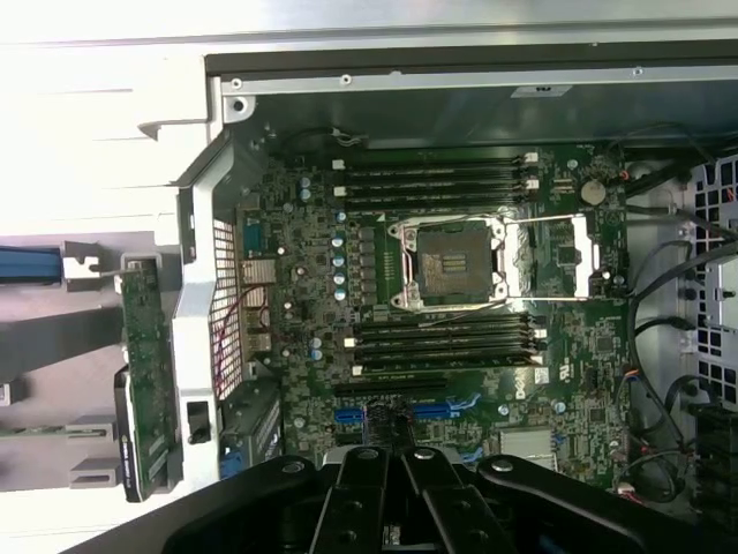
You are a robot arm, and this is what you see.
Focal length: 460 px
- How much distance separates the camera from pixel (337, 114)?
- ~26.1 cm
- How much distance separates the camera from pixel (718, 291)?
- ~28.8 cm
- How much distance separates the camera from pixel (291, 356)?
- ~35.8 cm
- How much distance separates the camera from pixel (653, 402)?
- ~37.4 cm
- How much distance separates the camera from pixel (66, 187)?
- ~36.8 cm
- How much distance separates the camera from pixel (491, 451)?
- ~36.8 cm
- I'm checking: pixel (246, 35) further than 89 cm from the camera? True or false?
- False
